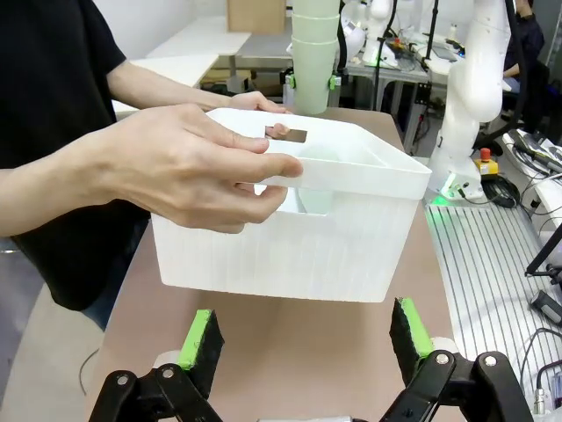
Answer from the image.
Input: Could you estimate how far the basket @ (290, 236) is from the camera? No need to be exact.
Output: 32 centimetres
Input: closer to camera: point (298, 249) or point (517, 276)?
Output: point (298, 249)
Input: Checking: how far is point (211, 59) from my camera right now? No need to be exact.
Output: 136 centimetres
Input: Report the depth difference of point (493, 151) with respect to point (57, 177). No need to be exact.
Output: 221 centimetres
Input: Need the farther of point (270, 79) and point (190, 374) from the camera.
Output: point (270, 79)
